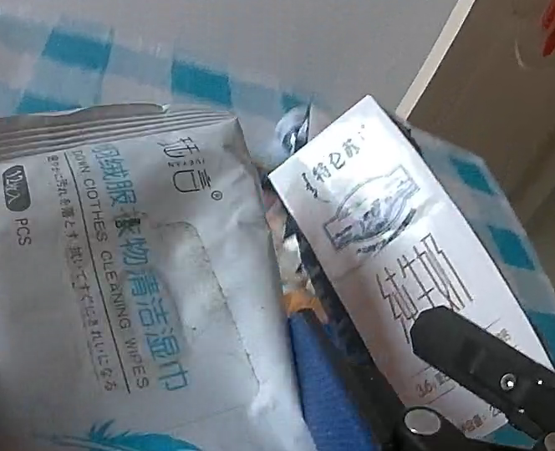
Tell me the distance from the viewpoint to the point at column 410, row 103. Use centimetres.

It's roughly 124.6 cm from the lens.

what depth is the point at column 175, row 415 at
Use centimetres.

It's roughly 9.9 cm from the lens.

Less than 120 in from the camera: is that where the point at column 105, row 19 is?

Yes

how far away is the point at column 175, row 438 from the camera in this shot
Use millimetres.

That's 97 mm.

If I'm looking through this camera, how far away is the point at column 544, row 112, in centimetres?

150.7 cm, roughly.

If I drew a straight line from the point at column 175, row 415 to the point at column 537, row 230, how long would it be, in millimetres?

roughly 2441 mm

